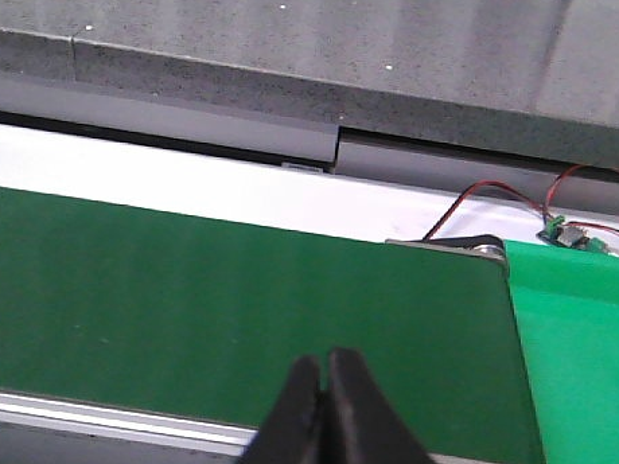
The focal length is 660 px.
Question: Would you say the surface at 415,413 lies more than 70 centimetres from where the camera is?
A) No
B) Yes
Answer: A)

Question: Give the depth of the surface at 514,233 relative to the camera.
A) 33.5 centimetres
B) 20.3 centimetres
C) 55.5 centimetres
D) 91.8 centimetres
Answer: C)

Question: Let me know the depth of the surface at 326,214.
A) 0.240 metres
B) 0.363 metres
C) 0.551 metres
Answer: C)

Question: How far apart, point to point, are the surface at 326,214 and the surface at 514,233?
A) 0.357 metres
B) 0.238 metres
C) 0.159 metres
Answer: C)

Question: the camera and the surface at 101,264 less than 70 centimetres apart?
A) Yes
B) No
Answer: A)

